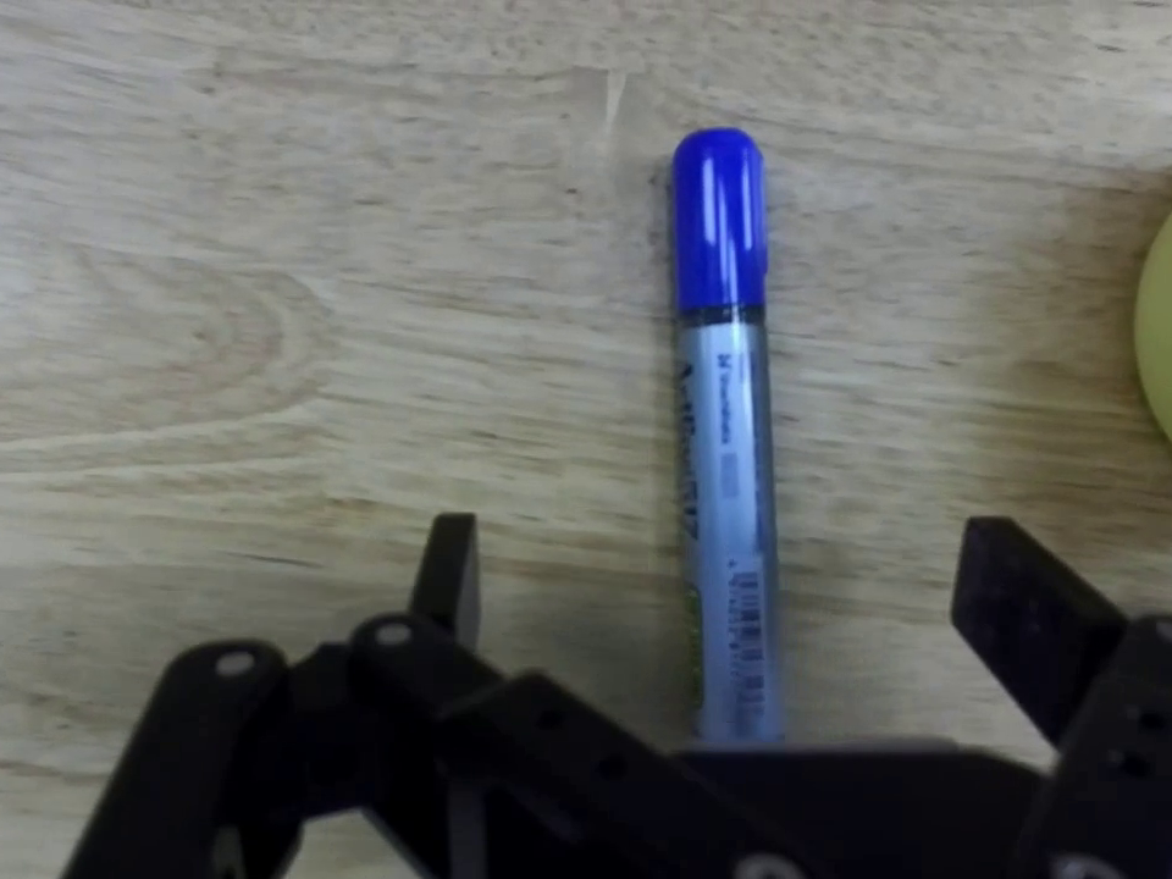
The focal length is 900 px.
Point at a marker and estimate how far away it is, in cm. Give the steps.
Position in the image: (716, 172)
Opposite edges: (680, 437), (770, 435)
Size in the image = √((770 - 680)² + (437 - 435)²) = 90 px
Real size ≈ 1.8 cm
Depth = focal length · real size / size in the image = 900 · 1.8 / 90 = 18.0 cm
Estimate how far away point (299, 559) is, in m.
0.188
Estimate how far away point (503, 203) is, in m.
0.190
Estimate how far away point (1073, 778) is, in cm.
8.1
